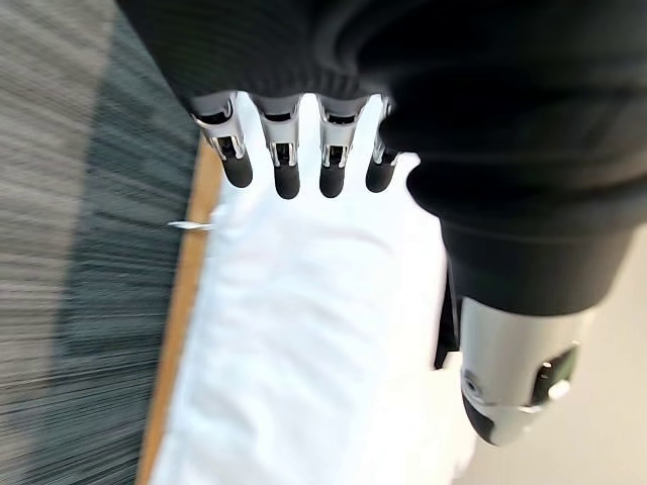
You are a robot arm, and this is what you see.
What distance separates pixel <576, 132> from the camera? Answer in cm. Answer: 4.6 cm
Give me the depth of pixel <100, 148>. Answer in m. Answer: 0.623 m
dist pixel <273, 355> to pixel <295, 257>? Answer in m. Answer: 0.105 m
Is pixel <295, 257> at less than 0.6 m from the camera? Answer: yes
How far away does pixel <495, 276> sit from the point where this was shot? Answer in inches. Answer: 2.5 in
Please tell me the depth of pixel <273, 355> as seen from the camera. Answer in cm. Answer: 32.8 cm
